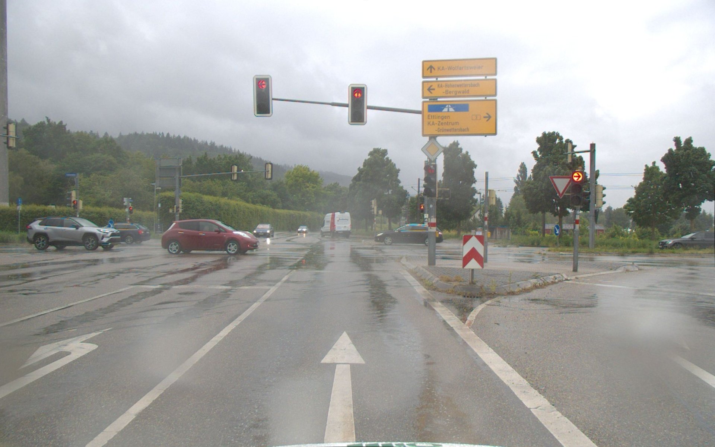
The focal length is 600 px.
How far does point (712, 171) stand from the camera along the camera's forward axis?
4919 centimetres

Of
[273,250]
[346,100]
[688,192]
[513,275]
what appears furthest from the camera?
[688,192]

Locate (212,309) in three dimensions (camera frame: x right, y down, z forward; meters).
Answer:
(-2.62, 1.47, 10.39)

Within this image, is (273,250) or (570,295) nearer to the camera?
(570,295)

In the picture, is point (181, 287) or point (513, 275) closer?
point (181, 287)

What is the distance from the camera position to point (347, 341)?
7656 millimetres

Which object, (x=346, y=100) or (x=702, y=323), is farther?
(x=346, y=100)

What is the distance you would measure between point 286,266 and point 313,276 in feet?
9.73

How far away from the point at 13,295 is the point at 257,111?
10.7 meters

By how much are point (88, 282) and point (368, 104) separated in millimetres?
10852

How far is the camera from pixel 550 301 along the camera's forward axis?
42.5 feet

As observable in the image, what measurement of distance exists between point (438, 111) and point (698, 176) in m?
37.6

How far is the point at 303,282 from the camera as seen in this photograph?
14.7 m

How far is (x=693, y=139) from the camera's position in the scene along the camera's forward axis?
168ft

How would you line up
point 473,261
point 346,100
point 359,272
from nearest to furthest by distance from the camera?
point 473,261 → point 359,272 → point 346,100

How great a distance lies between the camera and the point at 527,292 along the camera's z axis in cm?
1397

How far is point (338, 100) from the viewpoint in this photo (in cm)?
2137

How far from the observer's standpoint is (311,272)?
56.6ft

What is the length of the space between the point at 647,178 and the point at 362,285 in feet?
200

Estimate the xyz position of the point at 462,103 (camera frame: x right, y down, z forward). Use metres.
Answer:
(3.45, -3.88, 21.03)

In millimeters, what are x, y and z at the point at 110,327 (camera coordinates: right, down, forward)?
(-3565, 1454, 8487)

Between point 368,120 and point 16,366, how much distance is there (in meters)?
16.1

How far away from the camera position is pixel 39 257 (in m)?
25.1
